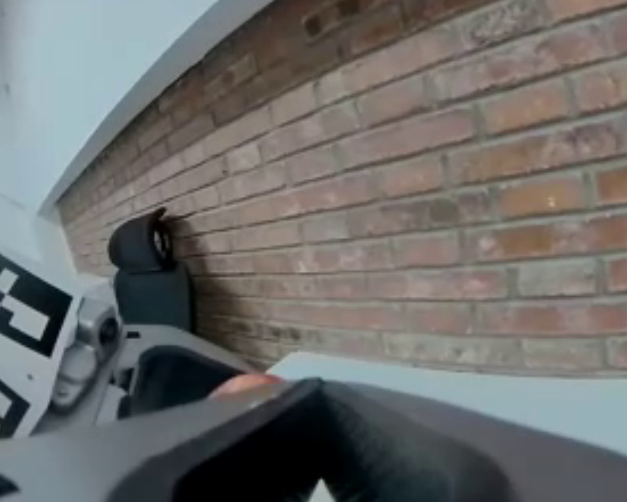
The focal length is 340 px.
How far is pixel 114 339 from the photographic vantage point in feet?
0.68

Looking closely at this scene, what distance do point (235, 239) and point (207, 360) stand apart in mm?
571

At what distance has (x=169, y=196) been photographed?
95.3 centimetres

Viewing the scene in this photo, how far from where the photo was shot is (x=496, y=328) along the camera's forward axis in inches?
18.60

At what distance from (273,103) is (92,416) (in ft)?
1.87

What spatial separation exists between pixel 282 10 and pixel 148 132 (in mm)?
601

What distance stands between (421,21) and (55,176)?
1.54 m

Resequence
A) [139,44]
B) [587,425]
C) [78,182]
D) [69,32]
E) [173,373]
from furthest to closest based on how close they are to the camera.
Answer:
[78,182] > [69,32] > [139,44] > [587,425] > [173,373]

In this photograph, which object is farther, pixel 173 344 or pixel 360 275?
pixel 360 275

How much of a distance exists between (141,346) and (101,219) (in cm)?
147.9

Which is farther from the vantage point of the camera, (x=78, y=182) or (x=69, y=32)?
(x=78, y=182)

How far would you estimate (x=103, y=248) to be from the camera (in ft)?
4.99

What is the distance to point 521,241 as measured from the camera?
41.3cm

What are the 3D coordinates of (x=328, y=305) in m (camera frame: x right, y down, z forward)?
(0.028, 0.108, 0.678)

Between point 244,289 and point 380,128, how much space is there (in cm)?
52.5

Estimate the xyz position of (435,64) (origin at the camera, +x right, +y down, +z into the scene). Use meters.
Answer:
(0.164, -0.252, 0.408)

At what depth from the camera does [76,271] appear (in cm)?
213.1

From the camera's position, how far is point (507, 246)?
427mm

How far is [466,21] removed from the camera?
0.36 meters

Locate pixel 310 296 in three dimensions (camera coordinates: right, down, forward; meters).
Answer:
(-0.008, 0.093, 0.701)

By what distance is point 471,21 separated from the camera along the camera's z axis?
0.36m

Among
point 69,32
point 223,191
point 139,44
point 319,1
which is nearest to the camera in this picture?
point 319,1
